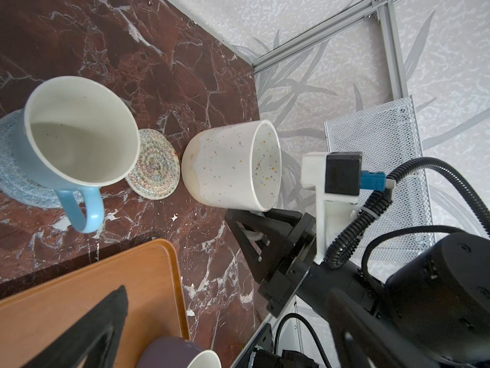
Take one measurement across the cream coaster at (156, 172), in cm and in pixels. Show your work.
True size ≈ 10.4 cm
Opposite edges: (146, 198), (164, 136)
Apparent size = √((164 - 146)² + (198 - 136)²) = 65 px
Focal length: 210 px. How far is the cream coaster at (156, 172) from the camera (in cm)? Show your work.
Depth = focal length × true size / apparent size = 210 × 10.4 / 65 = 33.6 cm
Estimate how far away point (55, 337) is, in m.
0.216
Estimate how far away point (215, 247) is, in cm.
43.6
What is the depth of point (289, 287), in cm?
17.6
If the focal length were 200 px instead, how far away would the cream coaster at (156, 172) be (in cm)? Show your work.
Depth = focal length × true size / apparent size = 200 × 10.4 / 65 = 32.0 cm
